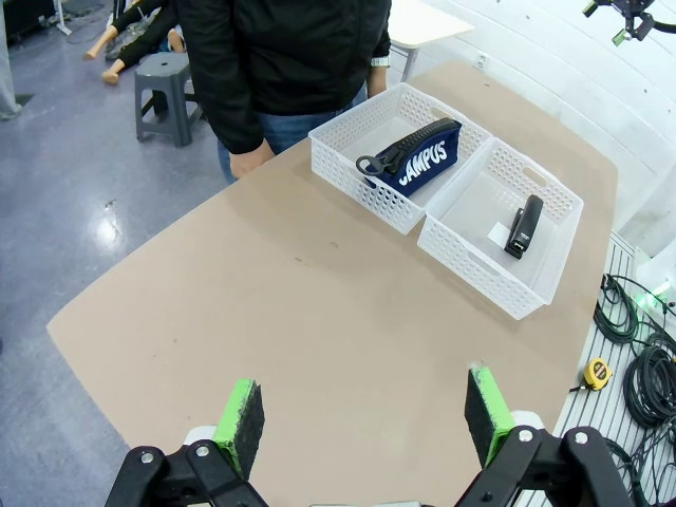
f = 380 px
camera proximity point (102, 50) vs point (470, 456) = Point (470, 456)
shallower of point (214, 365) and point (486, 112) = Point (214, 365)
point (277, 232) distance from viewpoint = 53.1 cm
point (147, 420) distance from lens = 36.1 cm
